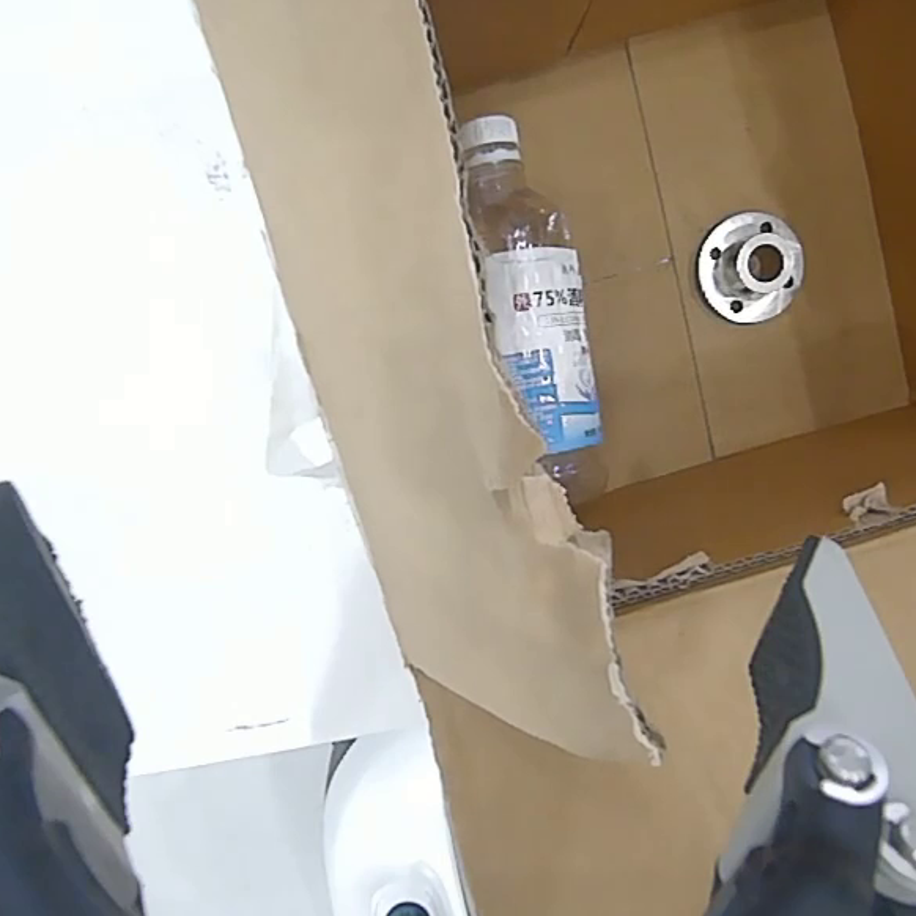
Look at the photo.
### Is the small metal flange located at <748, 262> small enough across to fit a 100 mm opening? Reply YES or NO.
YES

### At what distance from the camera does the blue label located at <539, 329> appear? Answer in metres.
Estimated at 0.335 m.

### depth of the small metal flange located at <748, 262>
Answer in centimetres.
That's 38.6 cm.

